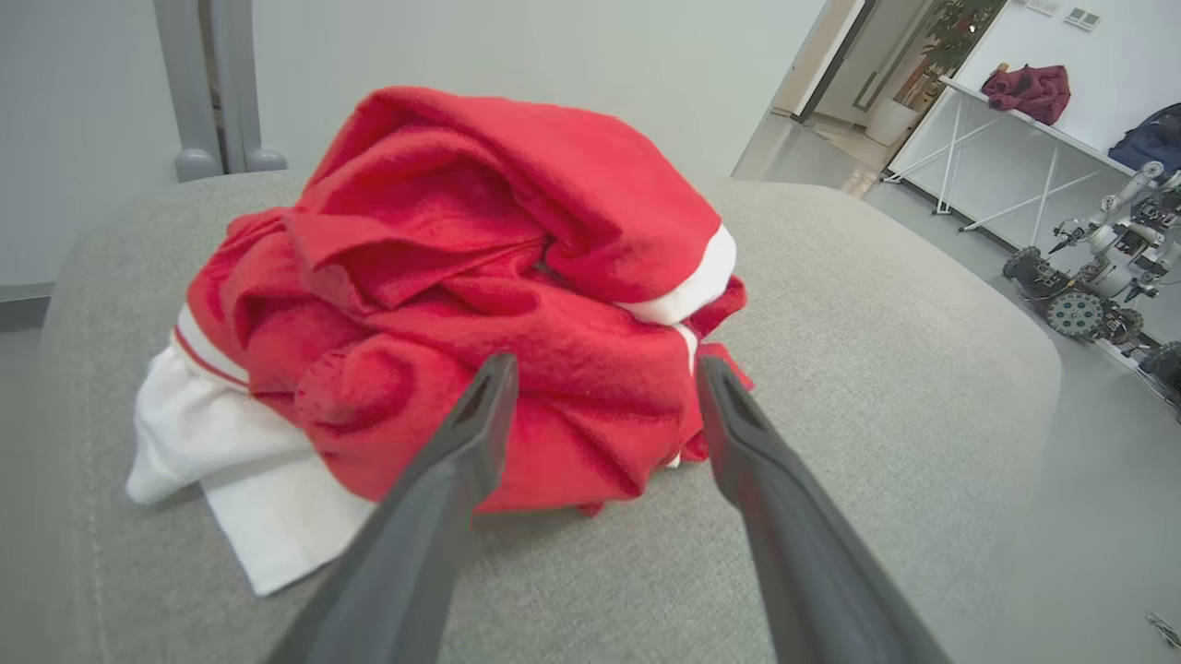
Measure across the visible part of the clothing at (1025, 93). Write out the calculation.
True size ~ 27.6 cm
Opposite edges: (1025, 66), (1025, 113)
Size in pixels = 113 - 66 = 47 px
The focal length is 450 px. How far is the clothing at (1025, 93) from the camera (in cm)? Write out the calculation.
Distance = focal length * true size / size in pixels = 450 * 27.6 / 47 = 264.3 cm
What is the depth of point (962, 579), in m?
0.236
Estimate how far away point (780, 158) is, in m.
3.030
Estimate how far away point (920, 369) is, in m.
0.389
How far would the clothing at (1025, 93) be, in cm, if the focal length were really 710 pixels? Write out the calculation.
Distance = focal length * true size / size in pixels = 710 * 27.6 / 47 = 416.9 cm
